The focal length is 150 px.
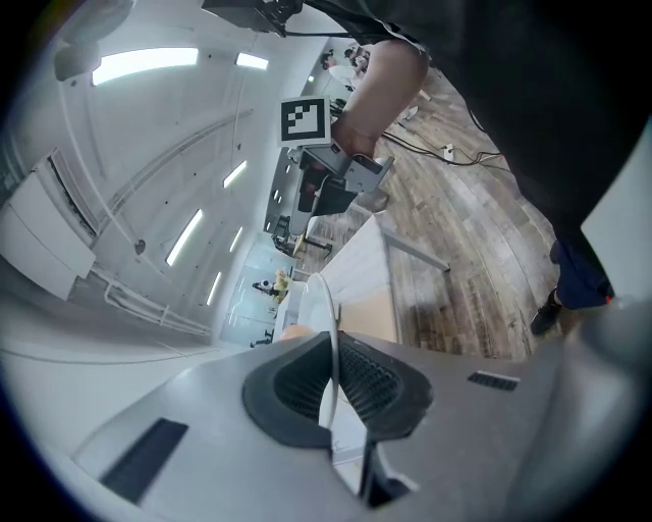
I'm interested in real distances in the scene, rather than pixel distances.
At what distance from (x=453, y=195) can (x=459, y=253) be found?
51.2cm

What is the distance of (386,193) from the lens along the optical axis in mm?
1946

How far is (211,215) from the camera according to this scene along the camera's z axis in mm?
4093

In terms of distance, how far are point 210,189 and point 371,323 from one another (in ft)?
16.358

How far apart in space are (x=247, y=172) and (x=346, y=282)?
540.3 centimetres

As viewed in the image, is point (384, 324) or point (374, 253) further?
point (374, 253)

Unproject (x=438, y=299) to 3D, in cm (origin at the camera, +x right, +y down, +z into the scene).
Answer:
(79.2, 28.5, 94.7)

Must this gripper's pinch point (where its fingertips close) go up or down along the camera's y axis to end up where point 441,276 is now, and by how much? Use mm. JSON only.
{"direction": "down", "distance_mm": 73}

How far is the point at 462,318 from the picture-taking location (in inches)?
29.38

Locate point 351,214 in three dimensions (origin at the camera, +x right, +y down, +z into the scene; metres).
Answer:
(0.452, -0.856, 2.835)

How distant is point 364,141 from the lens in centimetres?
17.3

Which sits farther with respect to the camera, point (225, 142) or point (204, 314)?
point (204, 314)

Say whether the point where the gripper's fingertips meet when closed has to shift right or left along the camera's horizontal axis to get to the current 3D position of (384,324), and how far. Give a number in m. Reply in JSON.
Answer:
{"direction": "right", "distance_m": 0.165}

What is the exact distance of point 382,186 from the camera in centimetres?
210.5

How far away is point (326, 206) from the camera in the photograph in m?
0.244

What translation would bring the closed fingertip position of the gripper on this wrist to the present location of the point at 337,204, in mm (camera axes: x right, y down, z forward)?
(8, -146, 138)

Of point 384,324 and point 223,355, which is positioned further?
point 223,355

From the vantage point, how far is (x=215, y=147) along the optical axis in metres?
2.727

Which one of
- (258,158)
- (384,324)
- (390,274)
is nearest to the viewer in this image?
(384,324)

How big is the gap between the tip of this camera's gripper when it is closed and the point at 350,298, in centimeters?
57.6

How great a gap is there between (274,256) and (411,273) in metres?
5.162

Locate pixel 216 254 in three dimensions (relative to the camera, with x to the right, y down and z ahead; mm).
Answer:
(-3973, -184, 4769)

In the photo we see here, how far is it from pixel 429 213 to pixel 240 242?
5.906 metres

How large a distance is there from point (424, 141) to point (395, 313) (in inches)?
83.60

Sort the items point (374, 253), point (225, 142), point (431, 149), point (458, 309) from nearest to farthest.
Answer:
point (374, 253), point (458, 309), point (431, 149), point (225, 142)

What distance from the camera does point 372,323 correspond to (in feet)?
1.598

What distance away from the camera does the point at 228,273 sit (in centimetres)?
498.4
